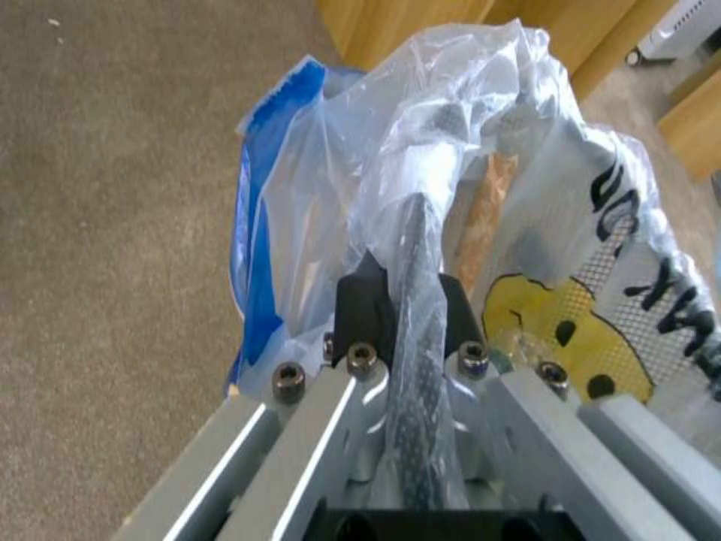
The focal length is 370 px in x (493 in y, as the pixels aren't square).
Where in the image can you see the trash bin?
(259,226)

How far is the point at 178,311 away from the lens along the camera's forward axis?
471 millimetres

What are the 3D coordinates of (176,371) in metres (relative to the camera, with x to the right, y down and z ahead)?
(-0.223, 0.093, 0.447)

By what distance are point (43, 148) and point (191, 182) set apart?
0.177 meters

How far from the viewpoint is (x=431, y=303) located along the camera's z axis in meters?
0.101

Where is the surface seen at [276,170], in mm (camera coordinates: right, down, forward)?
(-36, -33, 161)

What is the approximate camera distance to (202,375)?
45.8 cm

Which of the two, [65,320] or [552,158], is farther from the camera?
[65,320]

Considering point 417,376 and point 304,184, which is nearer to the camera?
point 417,376

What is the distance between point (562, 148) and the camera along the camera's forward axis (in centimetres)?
17.3

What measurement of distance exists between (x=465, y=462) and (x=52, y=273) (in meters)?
0.514

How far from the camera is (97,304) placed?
1.429 feet

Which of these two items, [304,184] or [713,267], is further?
[713,267]

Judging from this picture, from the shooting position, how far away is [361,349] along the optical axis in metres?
0.097

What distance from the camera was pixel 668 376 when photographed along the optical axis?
0.202 meters

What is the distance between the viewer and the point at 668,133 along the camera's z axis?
4.352 feet

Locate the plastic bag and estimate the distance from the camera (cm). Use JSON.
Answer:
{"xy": [601, 248], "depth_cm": 20.1}

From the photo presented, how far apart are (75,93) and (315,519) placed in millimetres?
628

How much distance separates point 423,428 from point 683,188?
163.7cm
